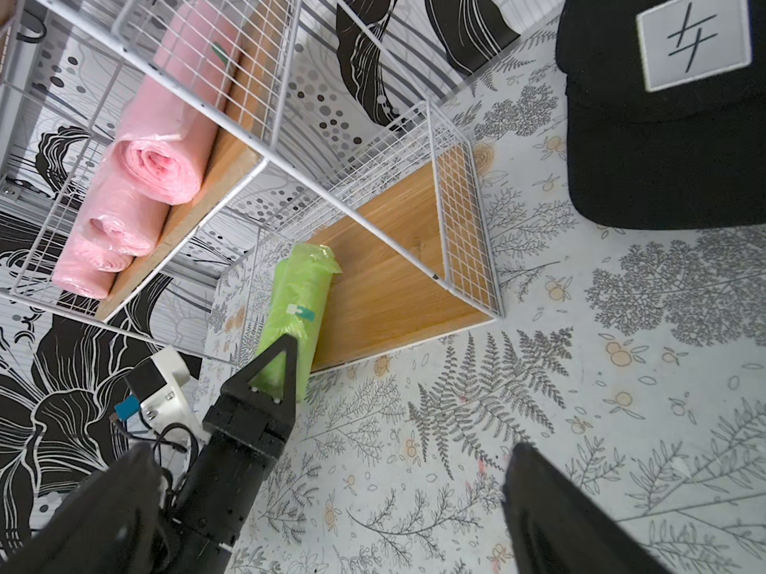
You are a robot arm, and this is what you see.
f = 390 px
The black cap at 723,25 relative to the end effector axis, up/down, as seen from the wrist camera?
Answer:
up by 0.094 metres
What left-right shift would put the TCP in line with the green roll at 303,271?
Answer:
left by 0.037 metres
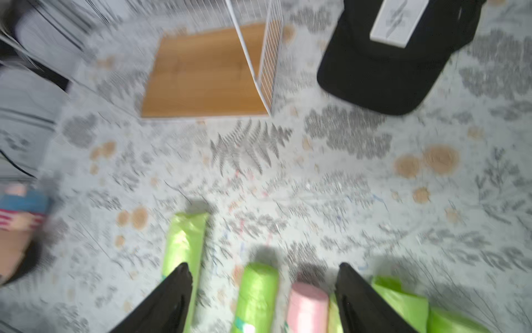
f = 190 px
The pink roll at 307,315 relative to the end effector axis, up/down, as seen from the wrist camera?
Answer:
down by 0.153 metres
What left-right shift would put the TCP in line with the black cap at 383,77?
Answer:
right by 0.176 metres
